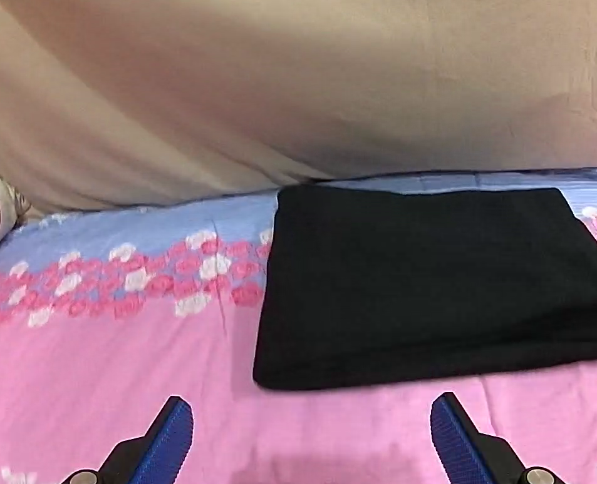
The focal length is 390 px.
At what distance from the camera does the pink flowered bed sheet at column 61, row 383 appear in centimetres? Reply in plain English.
The distance between the camera and the pink flowered bed sheet at column 61, row 383 comes out to 27 cm.

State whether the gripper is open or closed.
Open

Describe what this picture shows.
A folded black cloth item lies on a pink and blue flowered sheet in front of a beige fabric backdrop, with two gripper fingers visible at the bottom.

What depth does the camera see the spot at column 398, row 101 at in centimetres? Reply in plain English.
The range from the camera to the spot at column 398, row 101 is 34 cm.

distance from camera to the beige cloth at column 311, row 39 in centimetres? Reply in plain English.
The estimated depth of the beige cloth at column 311, row 39 from the camera is 30 cm.

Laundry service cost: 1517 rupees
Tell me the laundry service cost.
1517 rupees

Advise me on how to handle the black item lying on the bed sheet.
Pinch it by a folded edge and lift it slowly so that it stays folded.

Next: depth of the spot at column 96, row 112 minus depth of the spot at column 25, row 472. Use centimetres. Reply in plain English.
In this image, the spot at column 96, row 112 is behind the spot at column 25, row 472 by roughly 20 cm.

